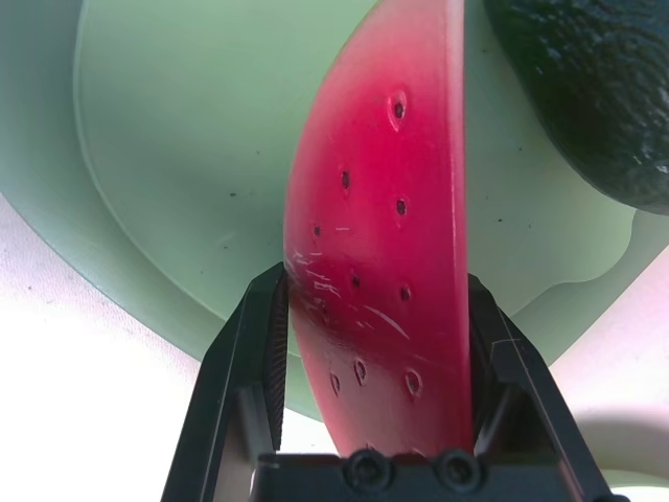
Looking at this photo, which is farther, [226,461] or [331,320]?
[331,320]

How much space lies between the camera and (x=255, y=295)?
0.333 ft

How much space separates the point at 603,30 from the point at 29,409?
8.53 inches

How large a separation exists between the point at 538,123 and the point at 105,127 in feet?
0.452

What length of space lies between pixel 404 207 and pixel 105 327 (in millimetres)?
120

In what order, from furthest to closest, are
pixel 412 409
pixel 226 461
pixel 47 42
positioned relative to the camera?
pixel 47 42 → pixel 412 409 → pixel 226 461

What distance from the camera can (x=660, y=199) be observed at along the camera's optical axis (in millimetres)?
102

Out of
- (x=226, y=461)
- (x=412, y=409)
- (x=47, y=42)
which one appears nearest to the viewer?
(x=226, y=461)

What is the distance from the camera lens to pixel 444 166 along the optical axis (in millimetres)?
71

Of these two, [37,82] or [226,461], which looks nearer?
[226,461]

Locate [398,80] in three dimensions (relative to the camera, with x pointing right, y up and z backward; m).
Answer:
(0.013, 0.032, -0.076)

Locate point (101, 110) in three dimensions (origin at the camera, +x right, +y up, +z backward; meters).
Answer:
(-0.069, 0.043, -0.124)

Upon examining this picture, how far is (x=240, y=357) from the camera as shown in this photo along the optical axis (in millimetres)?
83

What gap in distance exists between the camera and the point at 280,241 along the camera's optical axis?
5.55 inches

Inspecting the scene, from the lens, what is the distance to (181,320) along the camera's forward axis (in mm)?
146

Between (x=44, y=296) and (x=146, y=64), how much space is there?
0.282 ft

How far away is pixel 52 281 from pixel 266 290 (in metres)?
0.086

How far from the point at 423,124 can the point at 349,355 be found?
59mm

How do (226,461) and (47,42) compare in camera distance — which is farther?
(47,42)

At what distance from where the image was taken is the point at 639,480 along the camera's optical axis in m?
0.171

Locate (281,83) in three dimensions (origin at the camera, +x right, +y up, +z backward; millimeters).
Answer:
(-14, 51, -125)

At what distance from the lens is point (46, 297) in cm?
14.0

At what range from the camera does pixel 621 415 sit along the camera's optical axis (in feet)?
0.543
